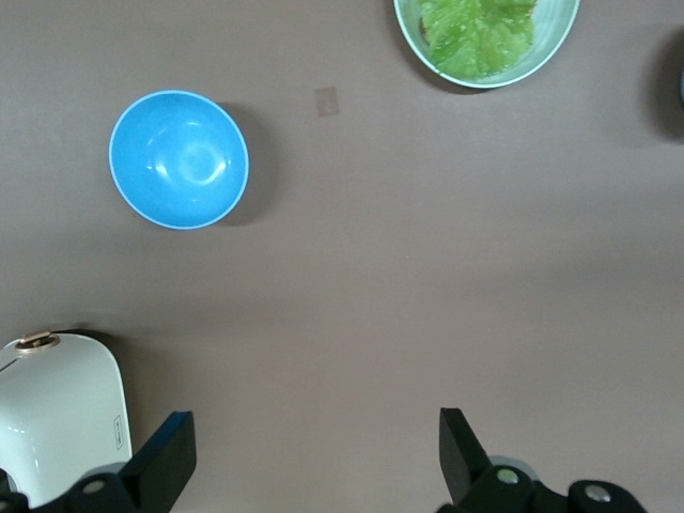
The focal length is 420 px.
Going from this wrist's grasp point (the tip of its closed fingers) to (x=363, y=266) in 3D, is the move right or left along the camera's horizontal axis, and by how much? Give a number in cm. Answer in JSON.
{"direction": "right", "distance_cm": 3.3}

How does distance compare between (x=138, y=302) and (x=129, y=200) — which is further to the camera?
(x=138, y=302)

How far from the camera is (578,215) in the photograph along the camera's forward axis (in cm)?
50.8

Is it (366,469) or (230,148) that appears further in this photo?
(366,469)

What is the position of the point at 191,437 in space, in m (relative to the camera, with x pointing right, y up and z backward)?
(-0.055, -0.063, -0.148)

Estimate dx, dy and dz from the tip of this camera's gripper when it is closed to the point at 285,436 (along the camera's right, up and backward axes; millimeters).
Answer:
(-68, -170, -383)

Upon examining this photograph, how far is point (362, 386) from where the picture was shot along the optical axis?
538 millimetres

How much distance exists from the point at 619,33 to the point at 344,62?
1.026ft

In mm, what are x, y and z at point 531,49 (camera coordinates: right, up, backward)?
(204, 232, -450)

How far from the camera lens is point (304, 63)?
0.446m

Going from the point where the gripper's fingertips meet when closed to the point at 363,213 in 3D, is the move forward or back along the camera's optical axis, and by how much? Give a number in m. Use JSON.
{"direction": "forward", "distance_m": 0.323}

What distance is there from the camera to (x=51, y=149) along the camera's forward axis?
44.6 cm

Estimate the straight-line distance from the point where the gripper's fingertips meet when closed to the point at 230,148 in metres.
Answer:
0.343

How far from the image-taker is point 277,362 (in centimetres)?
52.2

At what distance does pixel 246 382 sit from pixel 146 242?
0.209 m

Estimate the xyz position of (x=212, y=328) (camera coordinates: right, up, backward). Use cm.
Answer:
(-16.3, -8.3, -50.5)

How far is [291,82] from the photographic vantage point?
449 millimetres

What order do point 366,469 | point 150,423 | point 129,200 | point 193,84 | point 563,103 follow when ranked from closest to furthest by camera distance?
1. point 129,200
2. point 193,84
3. point 563,103
4. point 150,423
5. point 366,469

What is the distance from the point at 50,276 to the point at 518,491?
0.540 metres

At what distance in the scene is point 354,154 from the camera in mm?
471

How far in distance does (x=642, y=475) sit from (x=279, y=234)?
0.632 metres

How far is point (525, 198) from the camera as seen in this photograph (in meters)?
0.498

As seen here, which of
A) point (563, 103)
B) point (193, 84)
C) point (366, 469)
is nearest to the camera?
point (193, 84)

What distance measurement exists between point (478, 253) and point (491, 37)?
238mm

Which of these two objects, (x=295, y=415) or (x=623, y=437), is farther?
(x=623, y=437)

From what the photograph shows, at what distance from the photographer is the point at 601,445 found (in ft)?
1.929

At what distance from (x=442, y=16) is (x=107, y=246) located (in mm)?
442
